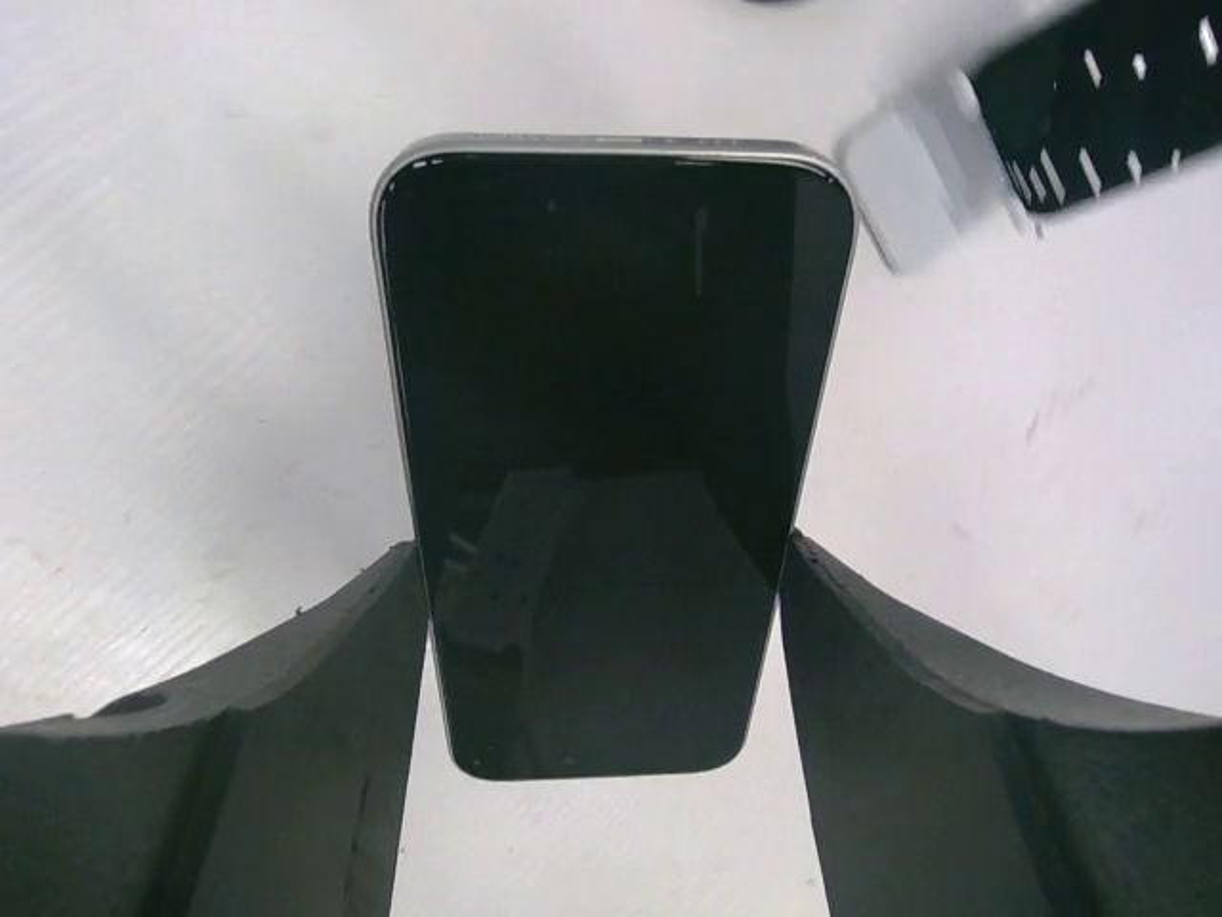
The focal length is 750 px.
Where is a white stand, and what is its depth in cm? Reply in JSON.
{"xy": [934, 176], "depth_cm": 33.1}
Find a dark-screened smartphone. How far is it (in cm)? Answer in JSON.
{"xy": [611, 365], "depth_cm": 11.7}
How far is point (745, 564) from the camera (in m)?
0.14
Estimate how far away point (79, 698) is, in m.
0.22
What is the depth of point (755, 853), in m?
0.32
